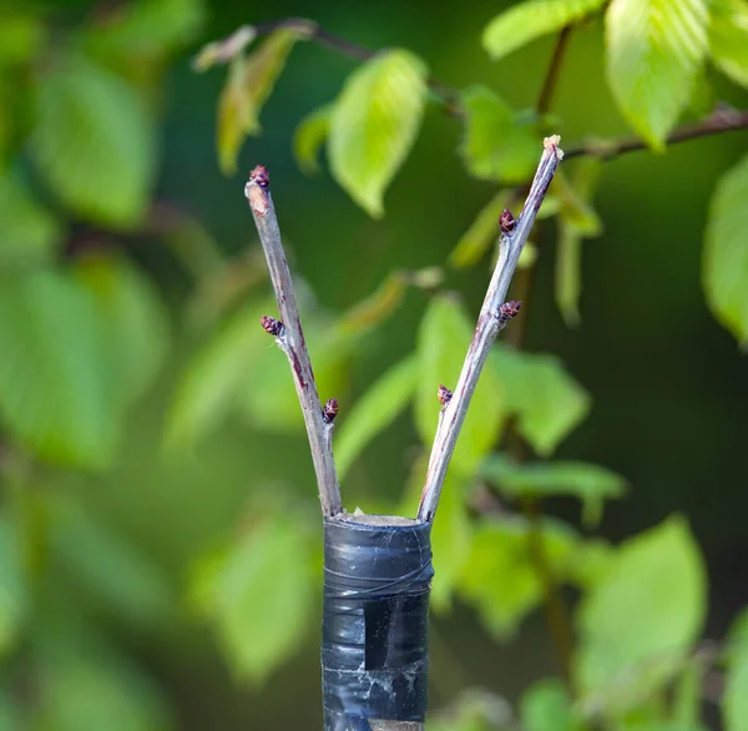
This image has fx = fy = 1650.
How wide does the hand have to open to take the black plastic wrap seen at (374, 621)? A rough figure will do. 1 inch
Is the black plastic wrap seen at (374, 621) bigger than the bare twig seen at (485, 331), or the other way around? the bare twig
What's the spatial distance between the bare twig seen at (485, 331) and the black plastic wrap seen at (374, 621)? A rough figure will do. 3 inches
